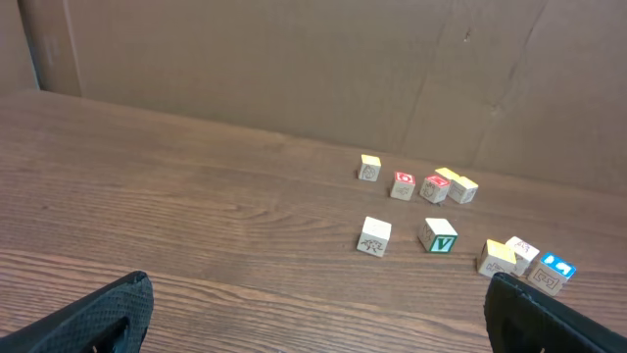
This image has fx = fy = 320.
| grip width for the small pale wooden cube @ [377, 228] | 0.03 m |
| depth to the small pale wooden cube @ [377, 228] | 0.36 m |
